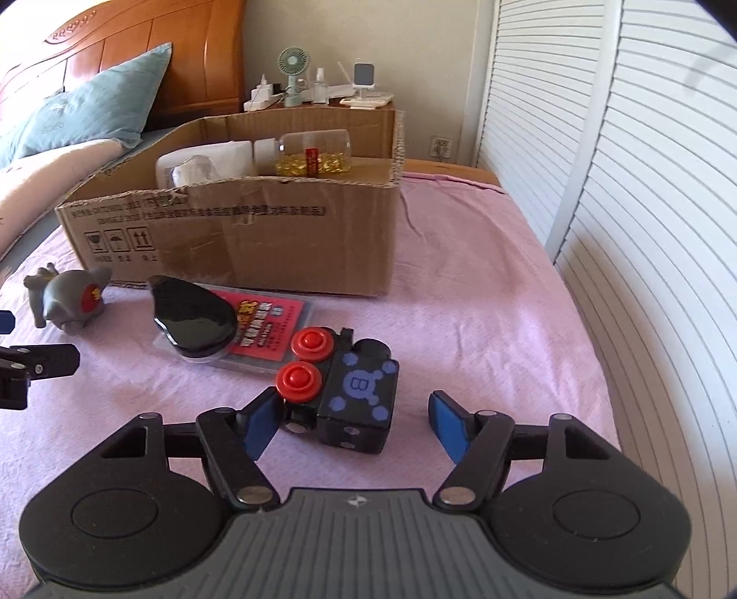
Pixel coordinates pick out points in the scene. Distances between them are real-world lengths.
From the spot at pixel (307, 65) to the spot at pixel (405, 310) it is 103.8 centimetres.
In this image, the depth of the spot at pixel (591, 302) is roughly 43.4 centimetres.
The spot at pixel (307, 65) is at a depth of 86.2 centimetres.
